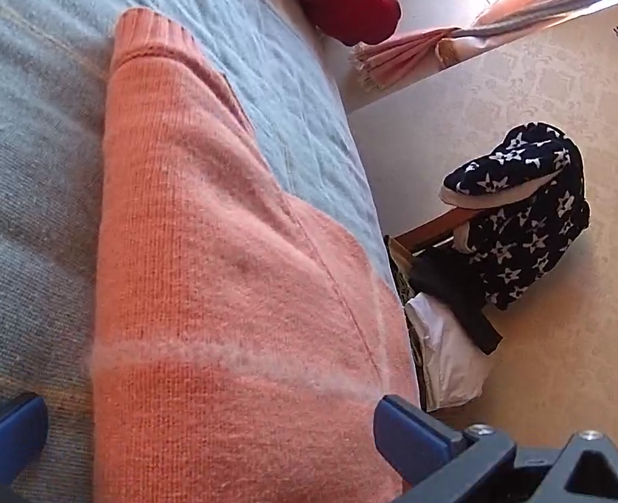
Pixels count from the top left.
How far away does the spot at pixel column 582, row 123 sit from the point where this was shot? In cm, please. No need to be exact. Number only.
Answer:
149
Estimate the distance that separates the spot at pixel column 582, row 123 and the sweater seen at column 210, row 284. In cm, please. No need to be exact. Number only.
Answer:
171
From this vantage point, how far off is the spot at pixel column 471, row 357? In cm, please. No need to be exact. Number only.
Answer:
109
